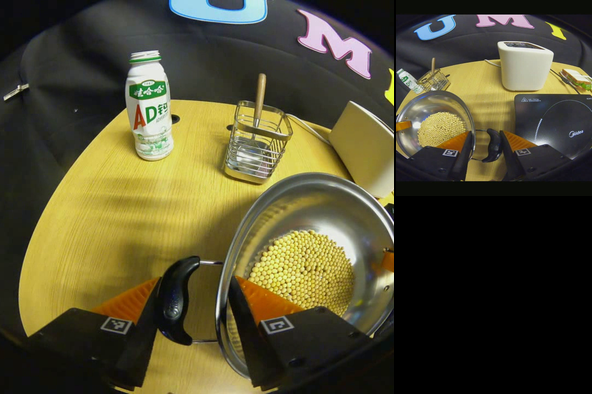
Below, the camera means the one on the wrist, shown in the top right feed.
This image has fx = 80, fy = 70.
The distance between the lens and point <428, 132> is 0.153 metres.
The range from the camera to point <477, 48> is 0.438 metres.
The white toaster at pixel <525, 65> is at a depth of 0.155 metres.
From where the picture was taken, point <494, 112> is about 0.197 metres away.
